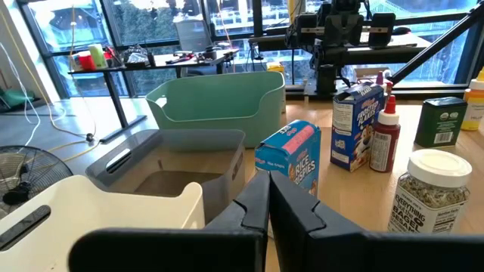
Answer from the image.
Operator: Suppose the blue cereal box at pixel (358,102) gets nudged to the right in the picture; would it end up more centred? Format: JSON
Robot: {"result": "no"}
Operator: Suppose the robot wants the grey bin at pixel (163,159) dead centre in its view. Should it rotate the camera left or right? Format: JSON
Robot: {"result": "left"}
